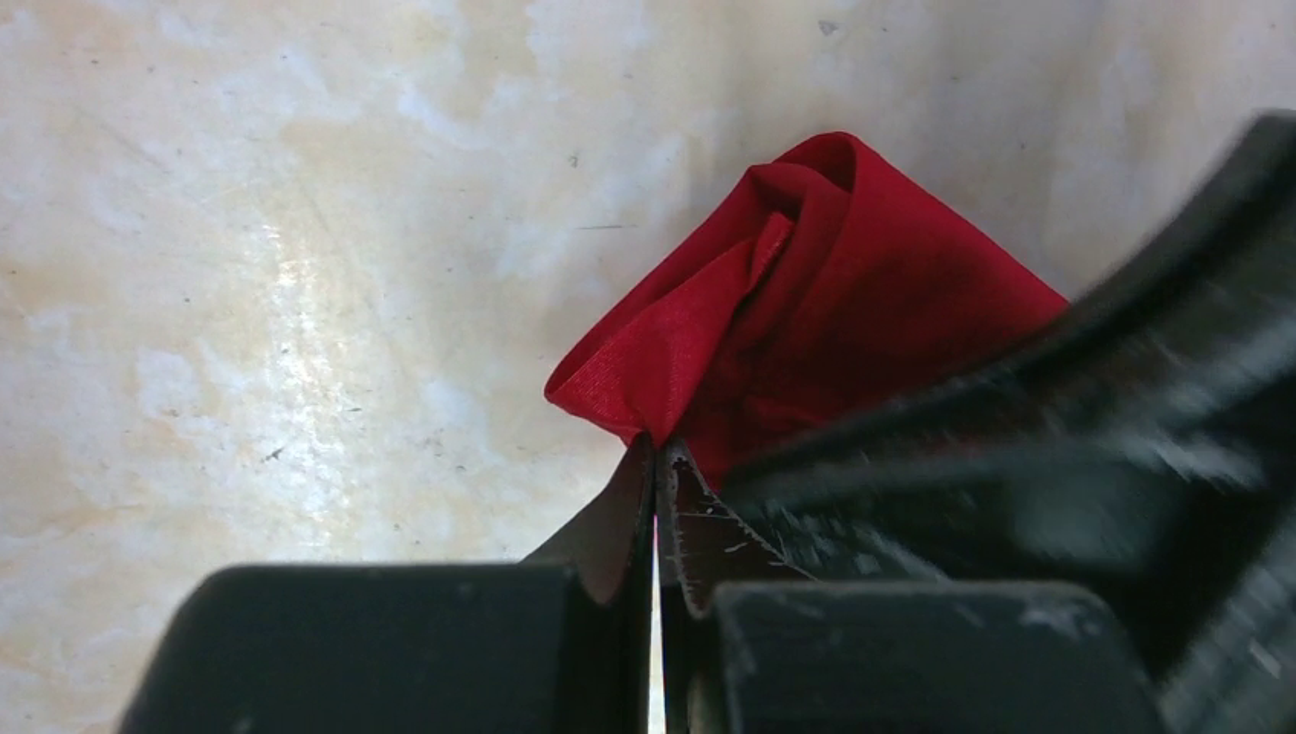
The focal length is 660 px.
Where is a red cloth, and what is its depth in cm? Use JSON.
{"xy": [835, 291], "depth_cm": 14.4}
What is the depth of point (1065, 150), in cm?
16.0
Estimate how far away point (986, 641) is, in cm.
3.1
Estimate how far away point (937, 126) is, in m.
0.155
